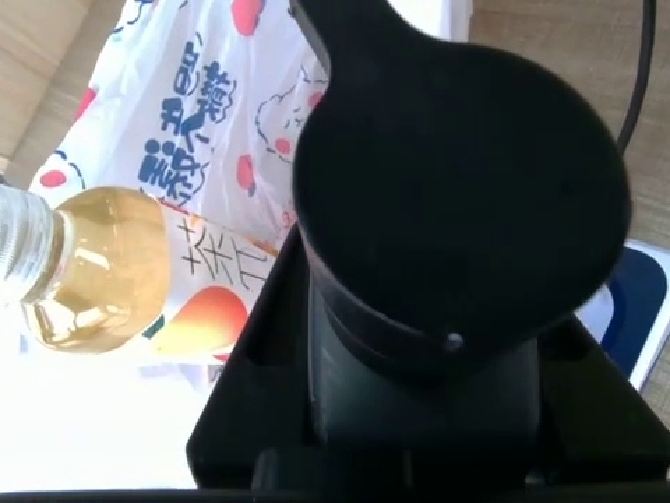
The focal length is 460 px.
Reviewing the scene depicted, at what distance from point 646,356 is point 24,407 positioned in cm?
28.5

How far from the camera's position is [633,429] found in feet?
0.23

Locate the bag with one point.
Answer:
(210, 98)

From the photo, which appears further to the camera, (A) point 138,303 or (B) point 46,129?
(B) point 46,129

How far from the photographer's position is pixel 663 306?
15.9 cm

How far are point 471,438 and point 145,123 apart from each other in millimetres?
272

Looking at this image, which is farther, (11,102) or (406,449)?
(11,102)

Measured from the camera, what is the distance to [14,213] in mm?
150

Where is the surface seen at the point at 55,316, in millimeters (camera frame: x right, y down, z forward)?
(-100, 23, 166)

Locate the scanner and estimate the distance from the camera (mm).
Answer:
(642, 299), 163 mm

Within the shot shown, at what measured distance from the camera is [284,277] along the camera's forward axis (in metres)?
0.10

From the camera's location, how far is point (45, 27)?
1.877 ft

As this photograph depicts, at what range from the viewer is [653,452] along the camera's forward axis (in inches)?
2.67

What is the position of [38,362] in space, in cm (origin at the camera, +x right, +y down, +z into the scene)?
(-15.8, 5.9, 24.8)

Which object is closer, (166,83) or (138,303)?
(138,303)

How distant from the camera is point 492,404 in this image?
2.67 inches

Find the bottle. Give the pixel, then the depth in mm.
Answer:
(63, 266), 161 mm

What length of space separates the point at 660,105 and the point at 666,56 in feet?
0.09

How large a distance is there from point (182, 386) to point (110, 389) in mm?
43

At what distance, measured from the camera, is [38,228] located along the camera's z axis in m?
0.15
